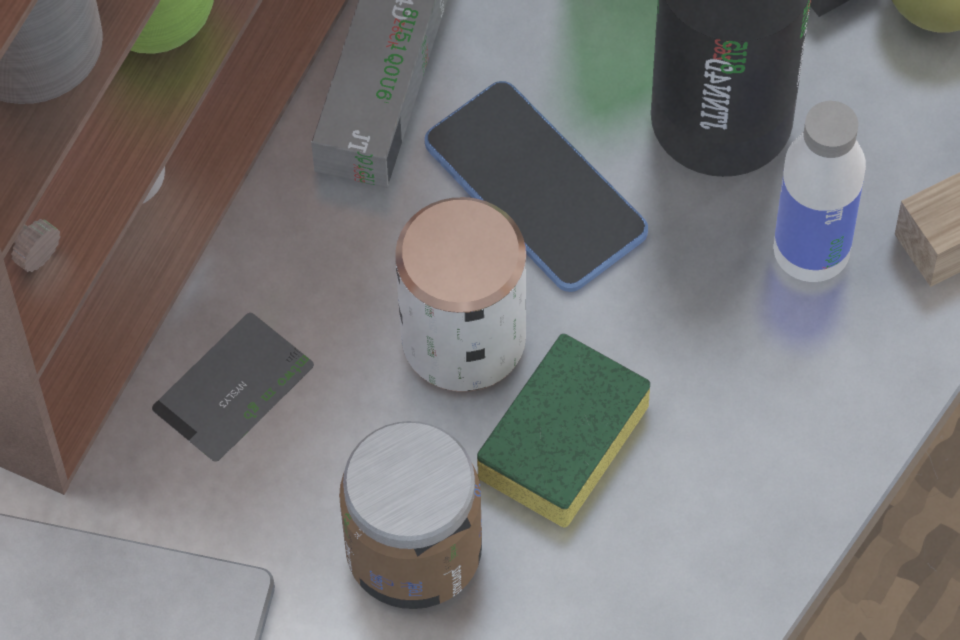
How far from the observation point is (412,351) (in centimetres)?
196.6

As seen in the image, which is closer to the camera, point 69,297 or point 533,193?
point 69,297

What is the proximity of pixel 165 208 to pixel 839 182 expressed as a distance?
1.354 ft

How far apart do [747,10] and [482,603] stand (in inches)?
14.51

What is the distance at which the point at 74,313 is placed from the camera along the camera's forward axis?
1850mm

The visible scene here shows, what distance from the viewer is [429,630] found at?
75.43 inches

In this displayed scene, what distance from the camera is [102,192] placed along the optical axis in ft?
6.18

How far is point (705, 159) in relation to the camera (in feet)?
6.67

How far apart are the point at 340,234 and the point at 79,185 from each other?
206 mm

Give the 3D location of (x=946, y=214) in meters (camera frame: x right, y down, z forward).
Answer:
(0.276, -0.062, 1.989)

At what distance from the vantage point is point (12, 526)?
1.94m

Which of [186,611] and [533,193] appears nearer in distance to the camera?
[186,611]

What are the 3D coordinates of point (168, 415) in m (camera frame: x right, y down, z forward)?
(-0.183, 0.056, 1.979)

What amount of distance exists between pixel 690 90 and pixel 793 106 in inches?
3.34

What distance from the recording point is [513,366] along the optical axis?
1.98m

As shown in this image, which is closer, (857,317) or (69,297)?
(69,297)

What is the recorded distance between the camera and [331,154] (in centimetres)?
202.9
